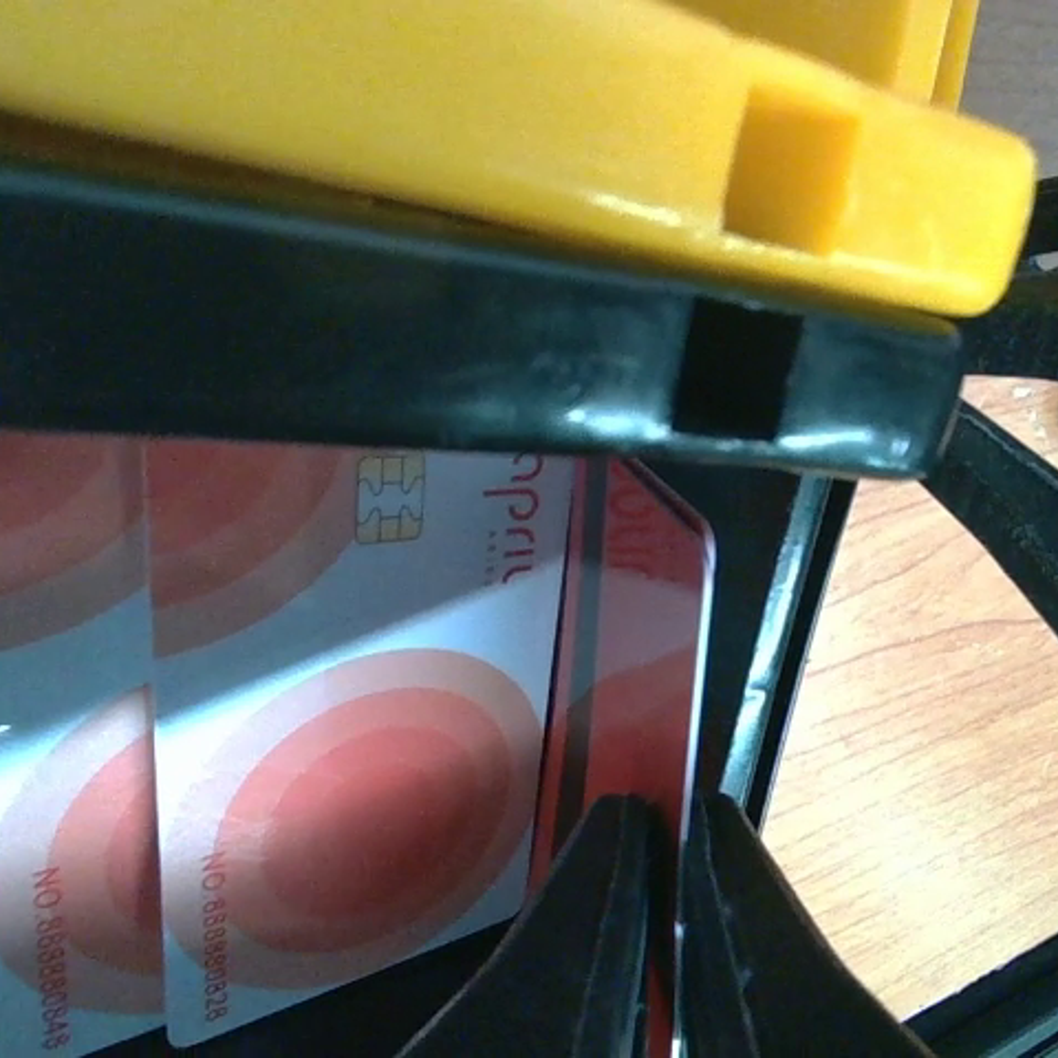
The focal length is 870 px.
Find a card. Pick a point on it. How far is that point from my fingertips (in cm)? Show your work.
Where the fingertips would meet: pixel (659, 847), depth ≈ 9.5 cm
Card: pixel (358, 600), depth ≈ 11.0 cm
Ahead = object depth − fingertip depth = 11.0 − 9.5 = 1.5 cm
Right of the fingertips ≈ -3.8 cm
Down from the fingertips ≈ -2.6 cm
Total distance = √(ahead² + right² + down²) = √(1.5² + (-3.8)² + (-2.6)²) = 4.8 cm
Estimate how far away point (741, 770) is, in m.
0.107
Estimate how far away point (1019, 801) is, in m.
0.226
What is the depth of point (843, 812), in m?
0.192
